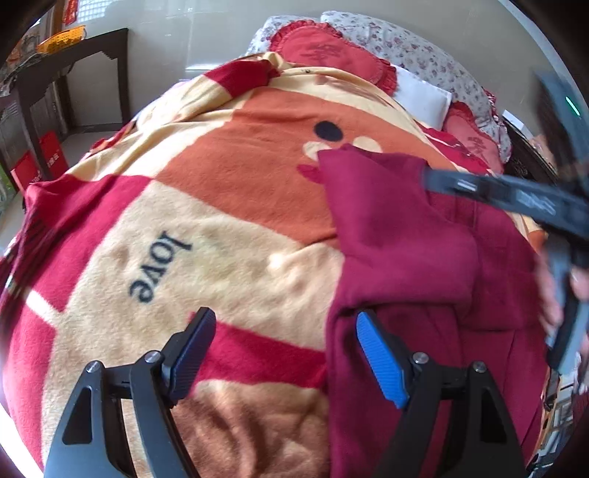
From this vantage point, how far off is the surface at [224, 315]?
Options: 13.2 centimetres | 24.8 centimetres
13.2 centimetres
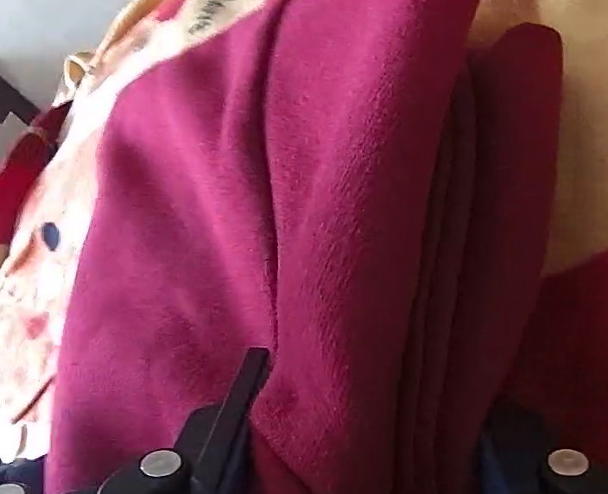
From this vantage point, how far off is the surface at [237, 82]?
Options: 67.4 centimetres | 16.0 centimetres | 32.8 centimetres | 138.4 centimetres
16.0 centimetres
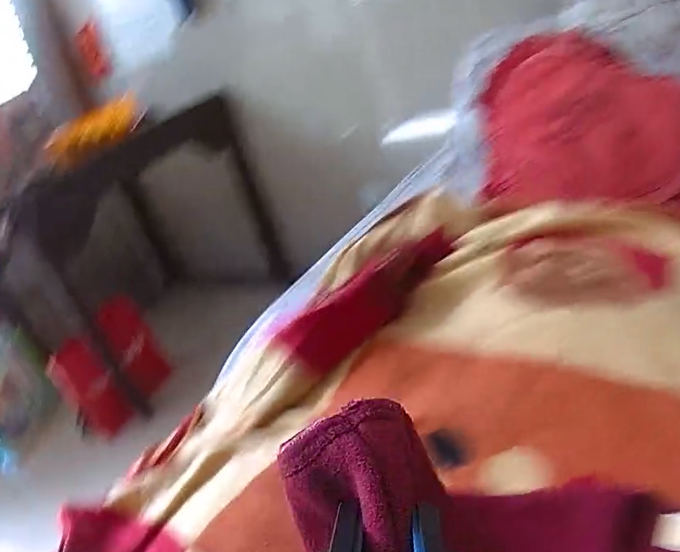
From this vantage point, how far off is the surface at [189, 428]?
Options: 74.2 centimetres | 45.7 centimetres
45.7 centimetres
